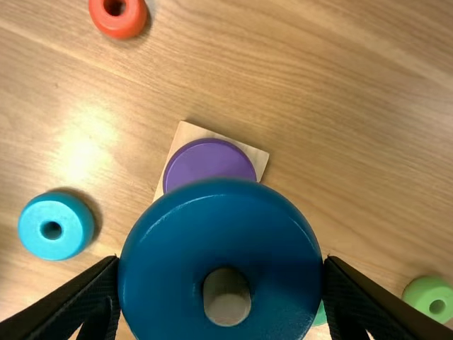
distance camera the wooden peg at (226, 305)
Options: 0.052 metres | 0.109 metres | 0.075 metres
0.075 metres
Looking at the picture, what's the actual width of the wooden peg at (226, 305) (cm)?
1.3 centimetres.
